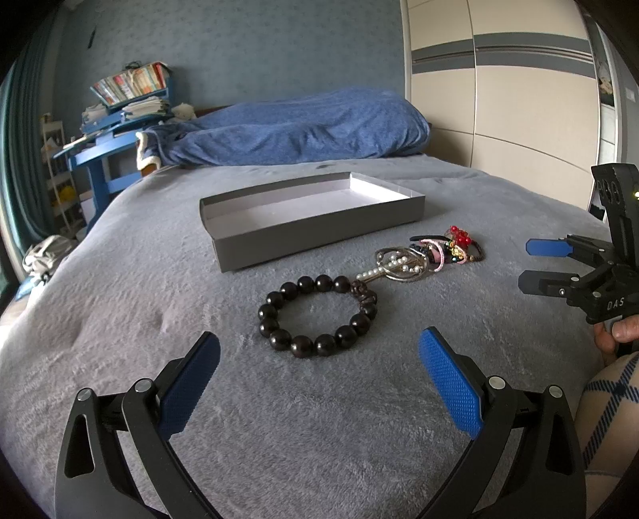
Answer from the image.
the point at (189, 188)-the blue duvet at pixel (295, 134) closer to camera: The point at (189, 188)
the point at (242, 151)-the empty grey box at pixel (311, 218) closer to camera: The empty grey box at pixel (311, 218)
the point at (332, 325)-the point at (171, 375) closer to camera: The point at (171, 375)
